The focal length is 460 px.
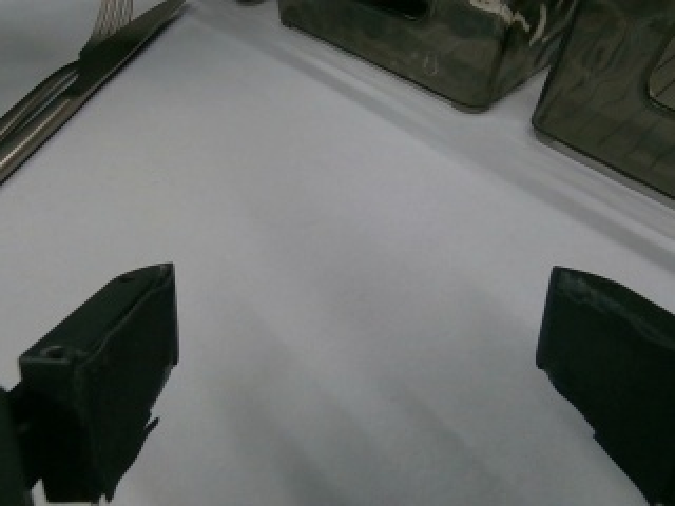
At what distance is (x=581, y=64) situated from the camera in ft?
0.573

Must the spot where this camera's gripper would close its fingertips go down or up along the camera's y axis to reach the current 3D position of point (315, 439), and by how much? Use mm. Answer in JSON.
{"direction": "down", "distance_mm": 44}

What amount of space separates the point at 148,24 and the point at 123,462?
0.277 meters

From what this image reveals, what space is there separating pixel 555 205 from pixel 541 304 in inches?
1.88

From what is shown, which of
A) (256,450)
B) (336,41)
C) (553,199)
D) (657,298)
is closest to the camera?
(256,450)

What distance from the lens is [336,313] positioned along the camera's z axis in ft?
0.490

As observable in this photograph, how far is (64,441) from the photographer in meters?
0.059

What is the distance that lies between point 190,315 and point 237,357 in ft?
0.077

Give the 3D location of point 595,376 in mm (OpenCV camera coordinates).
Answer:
(45, 21, 81)

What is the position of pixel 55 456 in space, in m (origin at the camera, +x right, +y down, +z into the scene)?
(-0.038, 0.028, 0.060)

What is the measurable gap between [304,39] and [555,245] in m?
0.186

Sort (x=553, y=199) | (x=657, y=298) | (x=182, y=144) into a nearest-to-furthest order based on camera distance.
1. (x=657, y=298)
2. (x=553, y=199)
3. (x=182, y=144)

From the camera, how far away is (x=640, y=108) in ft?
0.554

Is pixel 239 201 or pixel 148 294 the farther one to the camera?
pixel 239 201

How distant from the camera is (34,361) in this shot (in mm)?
58

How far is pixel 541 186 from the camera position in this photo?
0.185 m

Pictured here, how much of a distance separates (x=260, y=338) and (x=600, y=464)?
0.098 m

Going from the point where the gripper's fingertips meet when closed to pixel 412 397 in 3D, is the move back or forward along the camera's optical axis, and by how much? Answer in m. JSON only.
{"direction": "forward", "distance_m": 0.018}

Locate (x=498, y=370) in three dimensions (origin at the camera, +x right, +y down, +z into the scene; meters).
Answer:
(0.047, 0.034, 0.136)

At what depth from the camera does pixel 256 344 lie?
0.465ft

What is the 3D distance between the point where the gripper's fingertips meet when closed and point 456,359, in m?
0.049

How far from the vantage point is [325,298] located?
153mm

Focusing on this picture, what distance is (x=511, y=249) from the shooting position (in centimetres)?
16.5

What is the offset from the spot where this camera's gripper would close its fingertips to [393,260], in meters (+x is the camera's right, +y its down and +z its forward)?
(0.017, -0.004, 0.050)

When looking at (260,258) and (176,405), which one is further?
(260,258)

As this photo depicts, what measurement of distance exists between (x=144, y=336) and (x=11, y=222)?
0.146m

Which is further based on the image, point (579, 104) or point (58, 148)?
point (58, 148)
